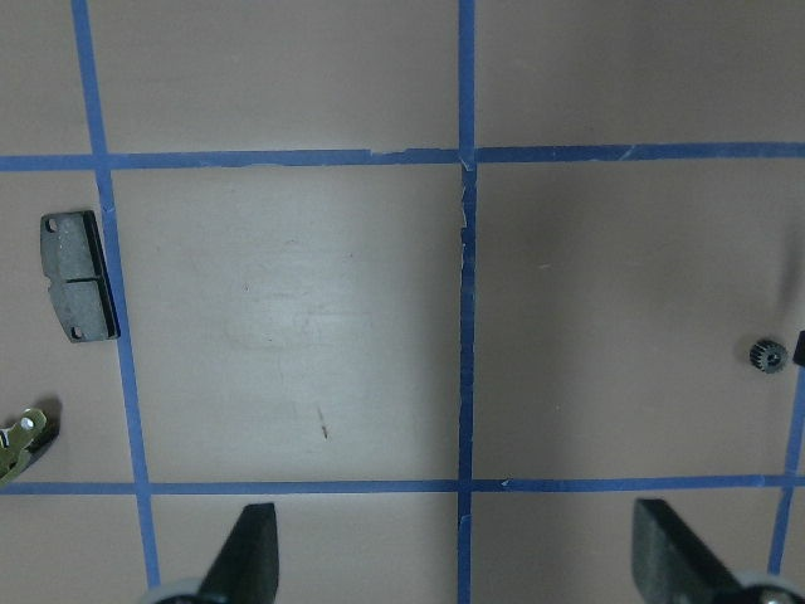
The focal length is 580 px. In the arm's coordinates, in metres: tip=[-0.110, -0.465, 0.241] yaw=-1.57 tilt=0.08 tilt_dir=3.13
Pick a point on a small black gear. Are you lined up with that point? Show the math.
Small black gear: pixel (767, 355)
Spot straight below the gripper: (426, 317)
Offset right in the image ≈ 0.238 m
Offset up in the image ≈ -0.030 m
Image right, in the arm's axes = (cos(yaw), sin(yaw)) = (cos(-1.57), sin(-1.57)) = (0.001, -1.000)
Image up, in the arm's axes = (-sin(yaw), cos(yaw)) = (1.000, 0.001)
Move = offset right × image right + offset up × image up = 0.238 × (0.001, -1.000) + (-0.030) × (1.000, 0.001) = (-0.030, -0.238) m
New position = tip + move = (-0.110, -0.465) + (-0.030, -0.238) = (-0.140, -0.703) m
Distance to move = √((-0.030)² + (-0.238)²) = 0.240 m
Lined up (within 0.02 m)? 0.240 ≥ 0.02, so no
